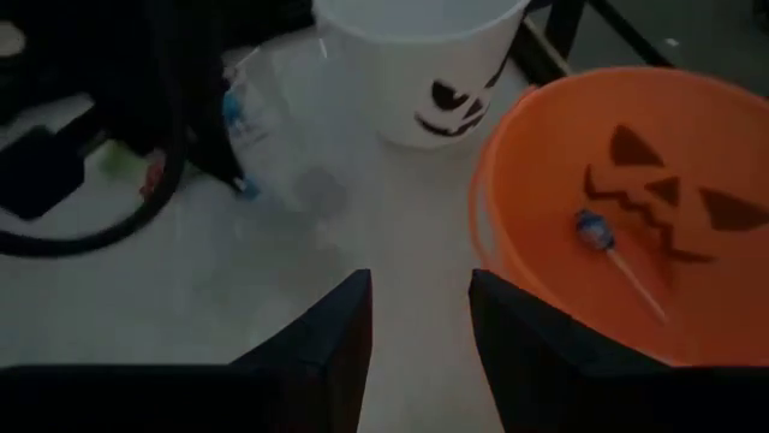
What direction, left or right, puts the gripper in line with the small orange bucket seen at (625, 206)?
right

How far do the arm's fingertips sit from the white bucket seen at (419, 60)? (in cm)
16.7cm

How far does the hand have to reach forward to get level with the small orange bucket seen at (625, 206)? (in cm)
14.8cm

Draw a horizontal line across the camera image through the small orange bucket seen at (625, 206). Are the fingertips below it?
yes

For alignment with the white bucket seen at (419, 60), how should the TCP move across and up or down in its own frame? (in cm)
right: 0.8cm; up: 6.2cm

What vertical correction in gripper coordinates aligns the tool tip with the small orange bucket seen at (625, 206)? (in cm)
down: 2.7cm

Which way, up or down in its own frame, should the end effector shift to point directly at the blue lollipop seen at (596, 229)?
down

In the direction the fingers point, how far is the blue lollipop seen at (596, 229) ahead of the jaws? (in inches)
5.7in

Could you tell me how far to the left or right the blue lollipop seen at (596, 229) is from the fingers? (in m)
right: 0.128m

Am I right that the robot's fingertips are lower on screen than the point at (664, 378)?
no

